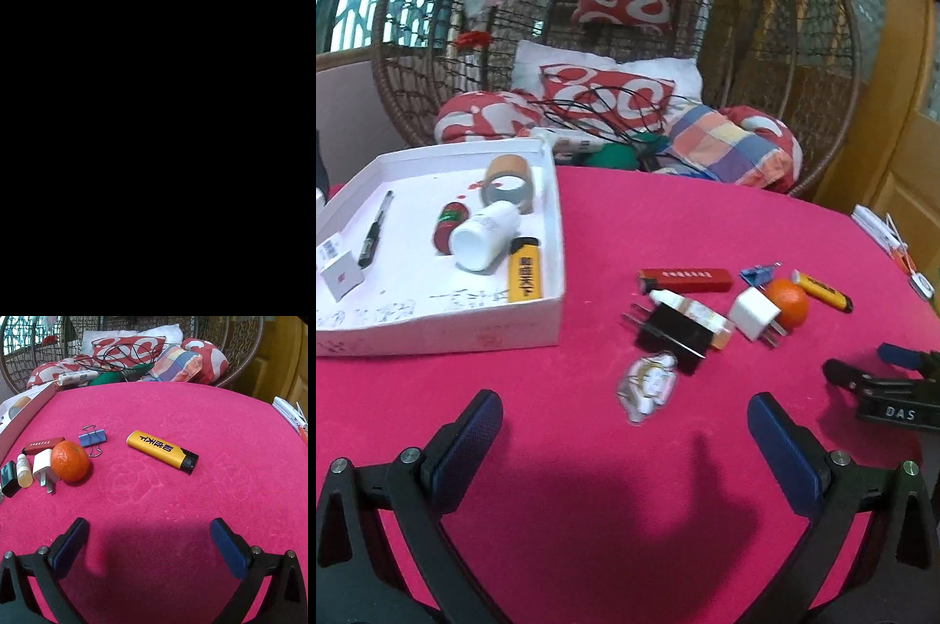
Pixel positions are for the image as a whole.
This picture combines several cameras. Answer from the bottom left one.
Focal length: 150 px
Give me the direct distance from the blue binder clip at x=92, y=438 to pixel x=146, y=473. Straight line: 79 millimeters.
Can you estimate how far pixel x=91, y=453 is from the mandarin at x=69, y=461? That's roughly 50 millimeters.
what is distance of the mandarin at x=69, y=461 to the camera Looks like 111 millimeters.
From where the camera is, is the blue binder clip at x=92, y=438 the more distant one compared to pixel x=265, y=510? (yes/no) yes
